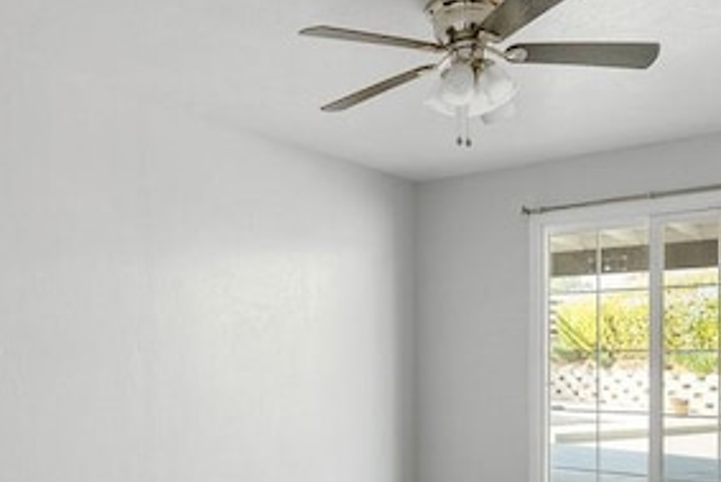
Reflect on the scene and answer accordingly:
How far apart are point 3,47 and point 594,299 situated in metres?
3.72

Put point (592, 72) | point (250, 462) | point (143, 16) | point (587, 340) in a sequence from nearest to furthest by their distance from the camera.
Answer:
1. point (143, 16)
2. point (592, 72)
3. point (250, 462)
4. point (587, 340)

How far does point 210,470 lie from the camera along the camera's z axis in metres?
4.09

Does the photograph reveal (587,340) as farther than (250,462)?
Yes

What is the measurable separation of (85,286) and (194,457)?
3.60 ft

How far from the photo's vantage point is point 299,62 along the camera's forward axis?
353cm

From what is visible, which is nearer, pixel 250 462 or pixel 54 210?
pixel 54 210

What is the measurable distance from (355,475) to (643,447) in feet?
6.20

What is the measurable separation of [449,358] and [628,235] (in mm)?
1515

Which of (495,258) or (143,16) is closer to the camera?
(143,16)

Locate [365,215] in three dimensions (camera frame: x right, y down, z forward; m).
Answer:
(0.04, -0.15, 5.43)

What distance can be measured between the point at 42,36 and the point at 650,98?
288 centimetres

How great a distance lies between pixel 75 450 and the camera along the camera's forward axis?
3465 millimetres

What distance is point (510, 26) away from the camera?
2410 millimetres

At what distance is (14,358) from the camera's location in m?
3.30

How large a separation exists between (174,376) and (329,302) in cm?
137

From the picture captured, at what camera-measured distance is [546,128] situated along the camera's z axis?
179 inches

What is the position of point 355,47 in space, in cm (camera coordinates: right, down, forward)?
(-2, -78, 334)

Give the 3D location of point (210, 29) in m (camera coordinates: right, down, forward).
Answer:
(-0.59, -0.81, 3.18)

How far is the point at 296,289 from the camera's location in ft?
15.8

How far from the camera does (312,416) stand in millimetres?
4802

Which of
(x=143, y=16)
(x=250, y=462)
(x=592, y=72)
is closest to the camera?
(x=143, y=16)

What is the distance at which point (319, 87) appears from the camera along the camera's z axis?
3844mm
